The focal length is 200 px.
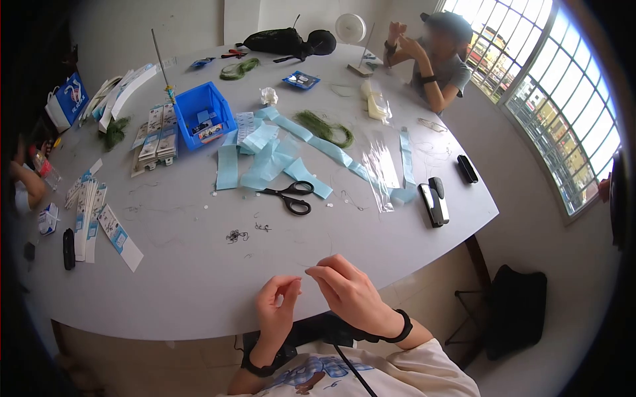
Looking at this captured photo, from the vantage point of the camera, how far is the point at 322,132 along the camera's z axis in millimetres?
506

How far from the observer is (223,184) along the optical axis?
0.39m

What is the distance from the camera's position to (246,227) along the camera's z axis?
0.36 metres

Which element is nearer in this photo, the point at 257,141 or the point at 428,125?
the point at 257,141

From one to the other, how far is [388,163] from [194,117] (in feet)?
1.79

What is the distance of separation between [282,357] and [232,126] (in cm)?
50.3

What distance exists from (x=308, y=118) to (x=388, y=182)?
0.898 feet

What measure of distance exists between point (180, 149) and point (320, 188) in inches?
14.40

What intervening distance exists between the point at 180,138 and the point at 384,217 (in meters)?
0.54

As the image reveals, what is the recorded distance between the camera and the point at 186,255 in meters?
0.30

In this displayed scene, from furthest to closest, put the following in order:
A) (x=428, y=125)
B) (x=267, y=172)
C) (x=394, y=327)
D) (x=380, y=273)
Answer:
(x=428, y=125) > (x=267, y=172) > (x=380, y=273) > (x=394, y=327)

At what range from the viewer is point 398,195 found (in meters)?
0.46

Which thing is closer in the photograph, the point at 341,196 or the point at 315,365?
the point at 315,365

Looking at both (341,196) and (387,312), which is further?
(341,196)

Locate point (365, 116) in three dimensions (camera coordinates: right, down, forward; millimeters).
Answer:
(154, -266, 596)

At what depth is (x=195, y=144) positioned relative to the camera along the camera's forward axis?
38.0 centimetres

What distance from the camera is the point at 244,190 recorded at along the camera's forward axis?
0.39 m

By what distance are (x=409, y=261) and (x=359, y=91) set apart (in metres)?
0.61

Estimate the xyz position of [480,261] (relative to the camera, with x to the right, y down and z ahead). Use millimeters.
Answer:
(1377, 522, 1240)

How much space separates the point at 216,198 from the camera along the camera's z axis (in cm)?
37.1

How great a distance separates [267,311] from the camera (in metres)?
0.25

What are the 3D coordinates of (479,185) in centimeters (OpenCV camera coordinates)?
(59.7, -5.0, 57.1)

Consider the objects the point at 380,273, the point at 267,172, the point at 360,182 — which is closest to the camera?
the point at 380,273
